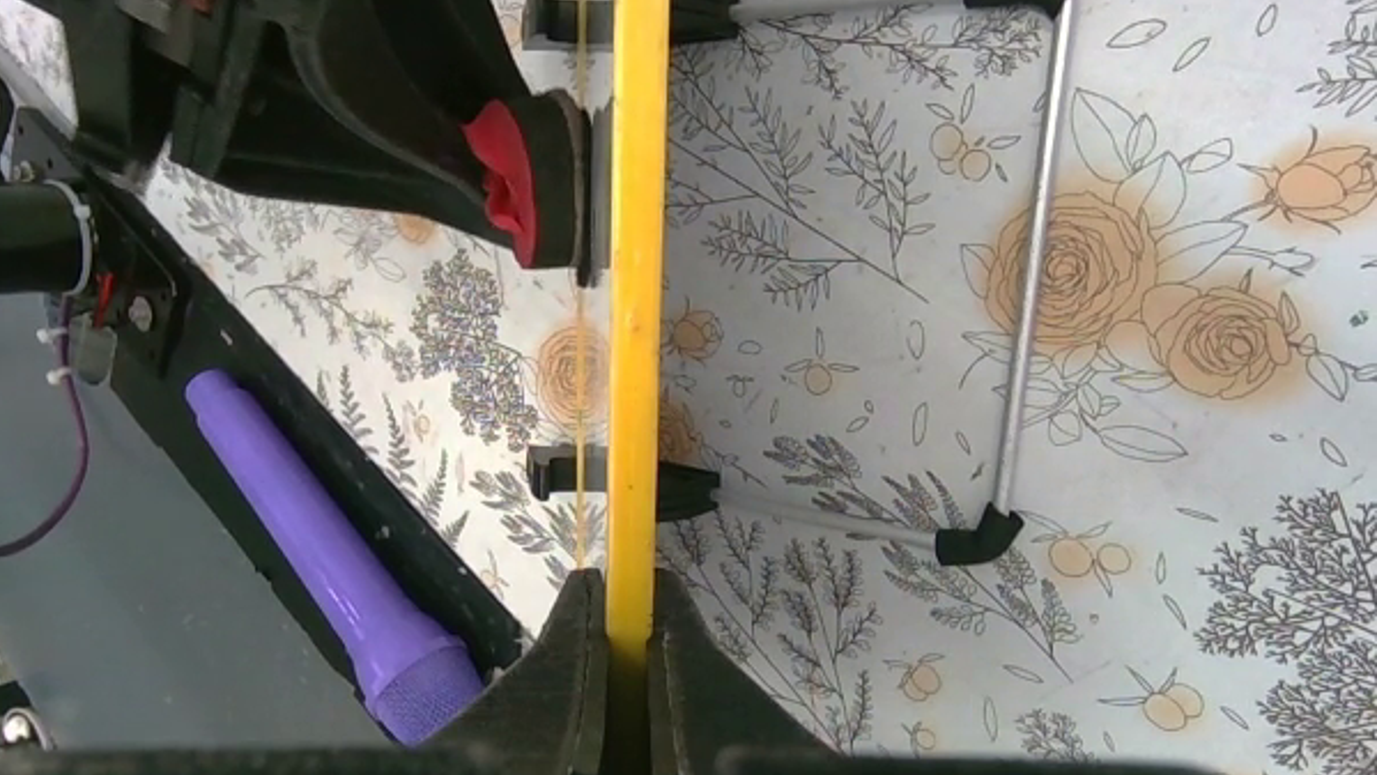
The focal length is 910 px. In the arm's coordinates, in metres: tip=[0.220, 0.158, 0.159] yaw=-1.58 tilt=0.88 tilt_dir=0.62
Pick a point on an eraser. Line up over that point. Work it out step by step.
Eraser: at (522, 171)
Spot straight below the gripper: (929, 456)
Error right in the image ~ -0.055 m
Error up in the image ~ 0.073 m
Image right, in the arm's axes = (cos(yaw), sin(yaw)) = (cos(-1.58), sin(-1.58)) = (-0.009, -1.000)
Image up, in the arm's axes = (-sin(yaw), cos(yaw)) = (1.000, -0.009)
Move = error right * image right + error up * image up = -0.055 * (-0.009, -1.000) + 0.073 * (1.000, -0.009) = (0.073, 0.054) m
New position = tip + move = (0.220, 0.158) + (0.073, 0.054) = (0.293, 0.212) m
Length of the move = sqrt(0.073**2 + 0.054**2) = 0.091 m
Lined up before moving (within 0.02 m)? 0.091 >= 0.02, so no
